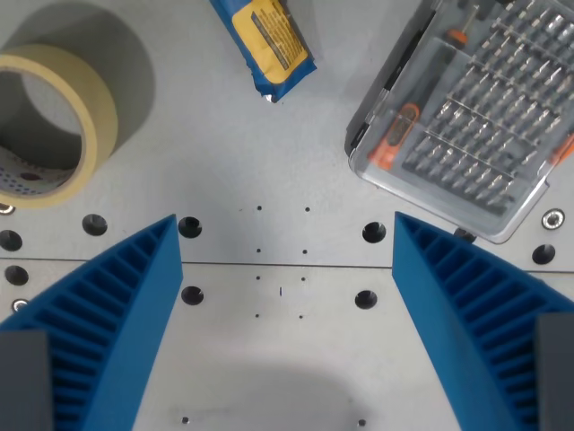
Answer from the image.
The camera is thirty-seven centimetres above the table.
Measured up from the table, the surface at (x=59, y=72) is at four centimetres.
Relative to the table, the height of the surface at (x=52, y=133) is zero centimetres.
